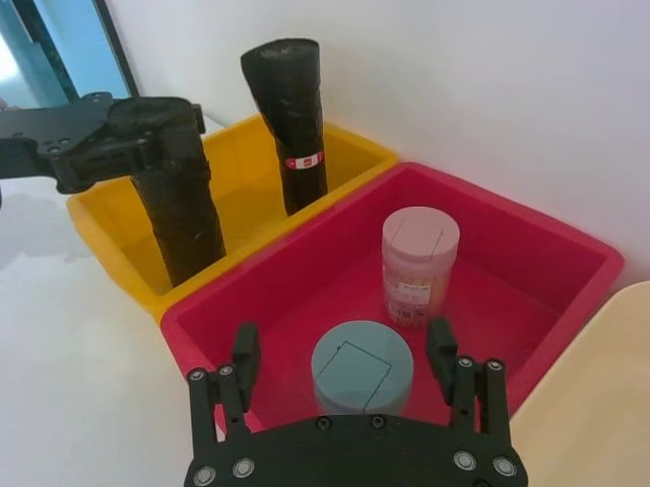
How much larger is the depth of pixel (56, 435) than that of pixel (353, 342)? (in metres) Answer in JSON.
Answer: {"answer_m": 0.069}
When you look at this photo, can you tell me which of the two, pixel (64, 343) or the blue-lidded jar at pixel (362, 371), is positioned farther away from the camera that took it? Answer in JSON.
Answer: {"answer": "pixel (64, 343)"}
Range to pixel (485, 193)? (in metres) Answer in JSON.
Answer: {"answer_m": 0.304}
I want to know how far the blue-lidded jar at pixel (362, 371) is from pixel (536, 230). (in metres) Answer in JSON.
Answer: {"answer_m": 0.172}
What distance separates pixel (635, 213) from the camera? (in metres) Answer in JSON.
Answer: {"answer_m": 0.242}
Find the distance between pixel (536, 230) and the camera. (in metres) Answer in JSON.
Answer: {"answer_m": 0.275}
